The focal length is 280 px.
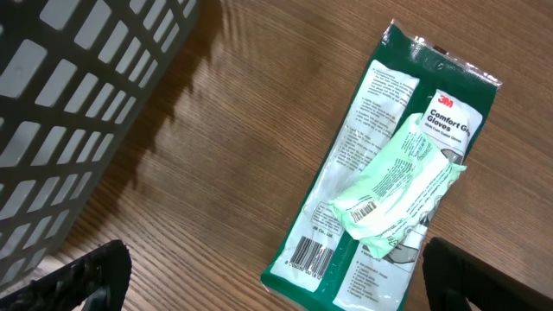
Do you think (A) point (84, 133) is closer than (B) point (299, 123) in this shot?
Yes

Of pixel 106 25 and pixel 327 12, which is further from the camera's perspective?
pixel 327 12

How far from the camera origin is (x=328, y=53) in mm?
298

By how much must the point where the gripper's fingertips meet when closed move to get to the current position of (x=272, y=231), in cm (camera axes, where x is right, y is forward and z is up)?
(-0.5, 19.1, -4.2)

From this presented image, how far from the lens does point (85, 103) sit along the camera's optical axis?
0.192 m

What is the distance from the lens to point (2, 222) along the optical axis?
17.9 centimetres

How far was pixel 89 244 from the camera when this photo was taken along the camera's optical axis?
0.915ft

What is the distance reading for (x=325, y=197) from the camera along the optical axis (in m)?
0.275

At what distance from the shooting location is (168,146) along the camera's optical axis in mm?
286

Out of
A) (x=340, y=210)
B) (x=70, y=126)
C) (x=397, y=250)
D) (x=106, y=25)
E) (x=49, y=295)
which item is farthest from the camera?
(x=397, y=250)

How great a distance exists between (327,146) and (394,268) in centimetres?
13.7

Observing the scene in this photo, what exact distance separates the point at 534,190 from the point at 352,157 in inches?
8.14

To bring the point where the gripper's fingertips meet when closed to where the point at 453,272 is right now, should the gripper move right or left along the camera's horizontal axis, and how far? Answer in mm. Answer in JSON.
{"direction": "right", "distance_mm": 49}

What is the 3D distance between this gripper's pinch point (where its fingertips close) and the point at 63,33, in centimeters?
15.3

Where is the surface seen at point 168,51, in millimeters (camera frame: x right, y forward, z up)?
(-104, 266, 100)

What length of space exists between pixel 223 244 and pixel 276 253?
5.5 centimetres

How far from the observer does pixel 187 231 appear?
28.3 cm

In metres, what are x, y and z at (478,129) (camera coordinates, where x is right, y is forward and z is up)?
(0.210, 0.291, 0.028)

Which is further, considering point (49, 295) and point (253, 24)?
point (253, 24)

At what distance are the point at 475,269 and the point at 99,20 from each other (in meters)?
0.207

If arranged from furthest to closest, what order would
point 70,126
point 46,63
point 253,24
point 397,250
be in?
1. point 253,24
2. point 397,250
3. point 70,126
4. point 46,63

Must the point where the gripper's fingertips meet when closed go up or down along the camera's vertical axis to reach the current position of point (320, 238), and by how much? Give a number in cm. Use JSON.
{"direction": "down", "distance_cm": 4.7}

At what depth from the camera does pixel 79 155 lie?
0.222 meters

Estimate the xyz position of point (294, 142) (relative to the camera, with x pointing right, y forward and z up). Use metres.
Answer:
(0.017, 0.292, 0.015)

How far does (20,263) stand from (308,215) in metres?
0.248

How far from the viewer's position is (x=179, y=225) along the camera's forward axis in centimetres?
28.3

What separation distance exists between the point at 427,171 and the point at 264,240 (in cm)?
16.7
